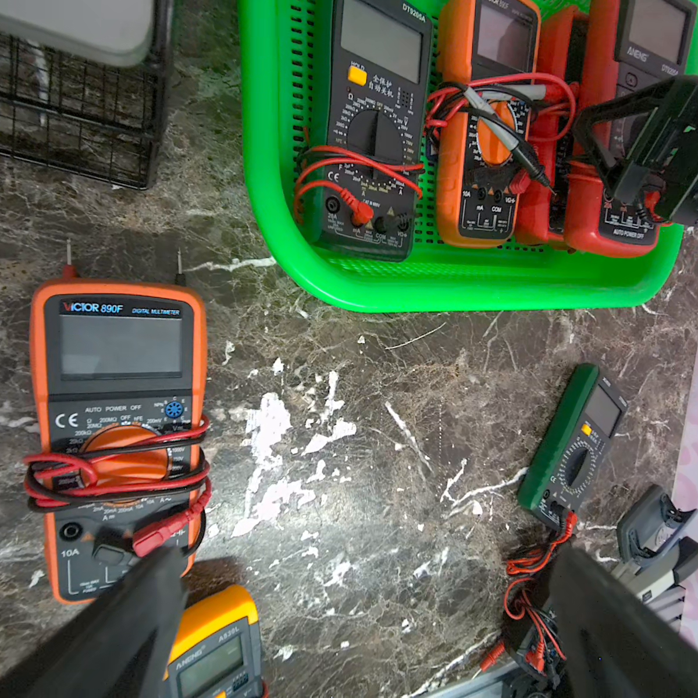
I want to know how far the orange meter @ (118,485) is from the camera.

Its depth is about 20.3 cm.

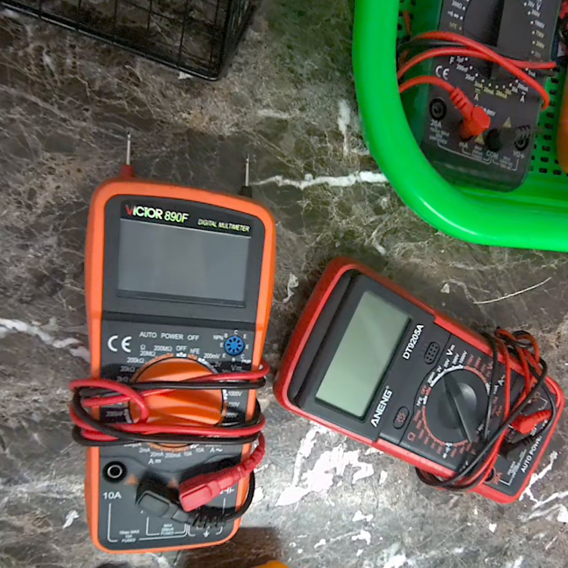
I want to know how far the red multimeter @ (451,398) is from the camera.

Its depth is about 27.4 cm.

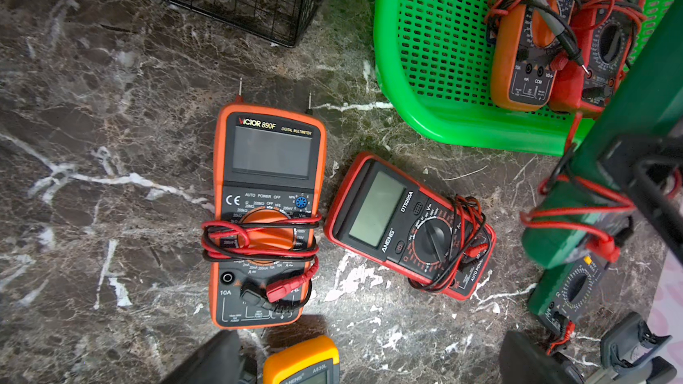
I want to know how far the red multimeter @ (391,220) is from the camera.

Its depth is about 26.4 cm.

